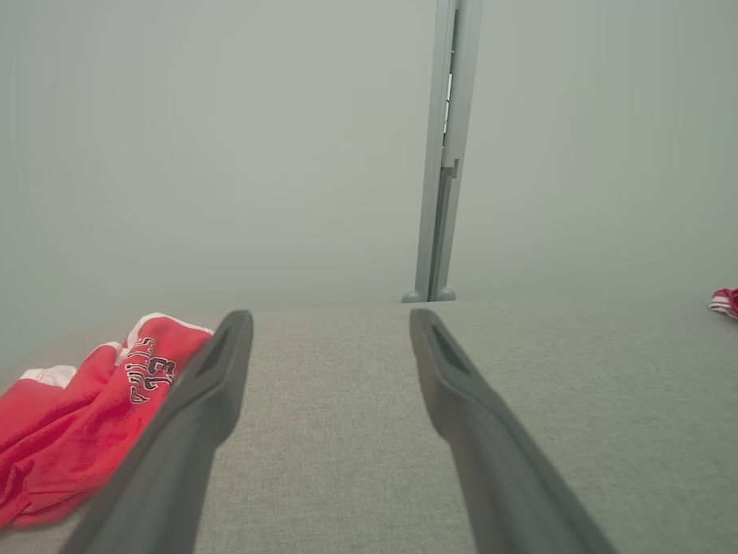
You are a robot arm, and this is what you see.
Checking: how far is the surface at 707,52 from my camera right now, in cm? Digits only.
73.5

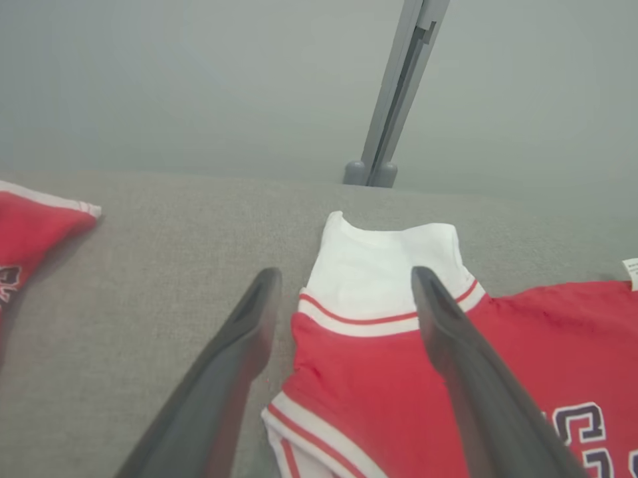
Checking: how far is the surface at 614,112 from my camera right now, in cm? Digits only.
64.0

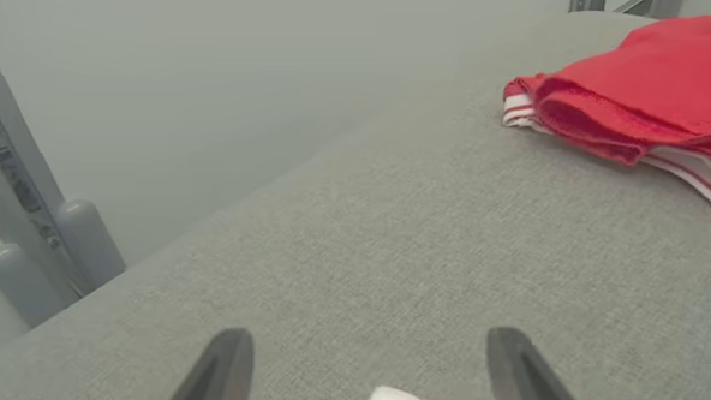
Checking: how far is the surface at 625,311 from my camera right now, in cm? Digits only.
25.8

